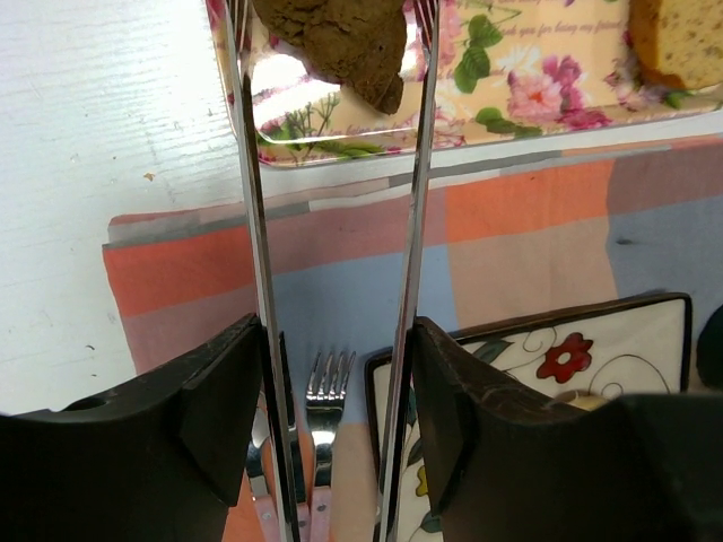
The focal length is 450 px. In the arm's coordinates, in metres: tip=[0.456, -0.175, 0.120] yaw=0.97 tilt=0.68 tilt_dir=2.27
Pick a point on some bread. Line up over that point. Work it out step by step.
Bread: pixel (339, 40)
Going straight down, the gripper lands at: (307, 266)
Gap right in the image ≈ 0.013 m
Gap up in the image ≈ 0.103 m
Image right, in the arm's axes = (cos(yaw), sin(yaw)) = (cos(0.97), sin(0.97)) = (0.565, 0.825)
Image up, in the arm's axes = (-sin(yaw), cos(yaw)) = (-0.825, 0.565)
Move = gap right × image right + gap up × image up = 0.013 × (0.565, 0.825) + 0.103 × (-0.825, 0.565) = (-0.078, 0.069) m
Goal = tip + move = (0.456, -0.175) + (-0.078, 0.069) = (0.378, -0.106) m
Length of the move = √((-0.078)² + 0.069²) = 0.104 m
Already lined up (within 0.02 m)? 0.104 ≥ 0.02, so no
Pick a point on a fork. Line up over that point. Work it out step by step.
Fork: pixel (324, 390)
Going straight down, the gripper lands at: (307, 266)
Gap right in the image ≈ 0.008 m
Gap up in the image ≈ -0.076 m
Image right, in the arm's axes = (cos(yaw), sin(yaw)) = (cos(0.97), sin(0.97)) = (0.565, 0.825)
Image up, in the arm's axes = (-sin(yaw), cos(yaw)) = (-0.825, 0.565)
Move = gap right × image right + gap up × image up = 0.008 × (0.565, 0.825) + (-0.076) × (-0.825, 0.565) = (0.067, -0.036) m
Goal = tip + move = (0.456, -0.175) + (0.067, -0.036) = (0.523, -0.211) m
Length of the move = √(0.067² + (-0.036)²) = 0.076 m
Already lined up (within 0.02 m)? 0.076 ≥ 0.02, so no
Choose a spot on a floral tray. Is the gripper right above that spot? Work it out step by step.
Floral tray: pixel (543, 90)
Going straight down, the gripper lands at: (307, 266)
Gap right in the image ≈ 0.131 m
Gap up in the image ≈ 0.092 m
Image right, in the arm's axes = (cos(yaw), sin(yaw)) = (cos(0.97), sin(0.97)) = (0.565, 0.825)
Image up, in the arm's axes = (-sin(yaw), cos(yaw)) = (-0.825, 0.565)
Move = gap right × image right + gap up × image up = 0.131 × (0.565, 0.825) + 0.092 × (-0.825, 0.565) = (-0.002, 0.160) m
Goal = tip + move = (0.456, -0.175) + (-0.002, 0.160) = (0.454, -0.015) m
Length of the move = √((-0.002)² + 0.160²) = 0.160 m
Lined up (within 0.02 m)? 0.160 ≥ 0.02, so no
